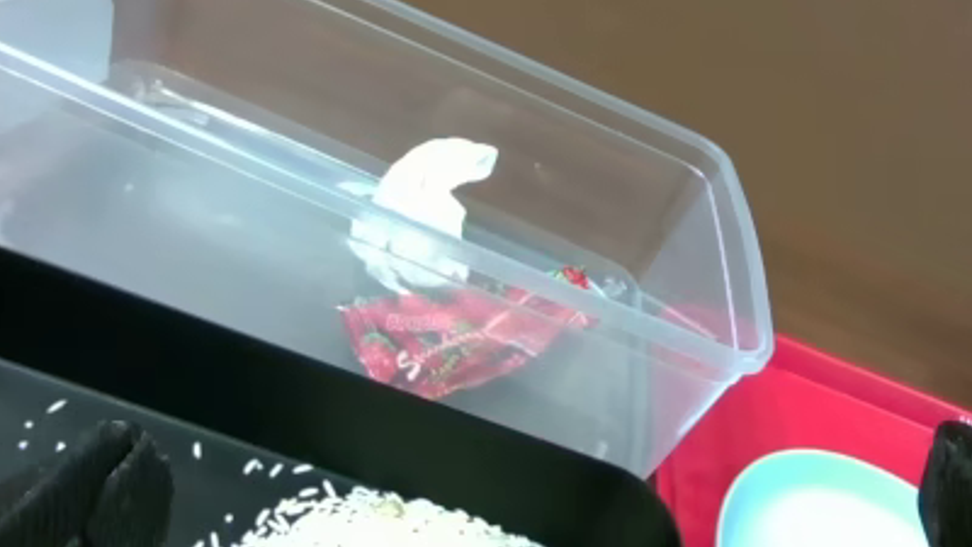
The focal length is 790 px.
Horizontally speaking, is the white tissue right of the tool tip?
nope
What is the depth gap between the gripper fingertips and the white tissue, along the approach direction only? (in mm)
about 276mm
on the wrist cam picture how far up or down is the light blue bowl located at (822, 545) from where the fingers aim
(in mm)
225mm down
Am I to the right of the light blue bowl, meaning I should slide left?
nope
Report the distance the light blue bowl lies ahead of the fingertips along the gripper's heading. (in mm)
about 172mm
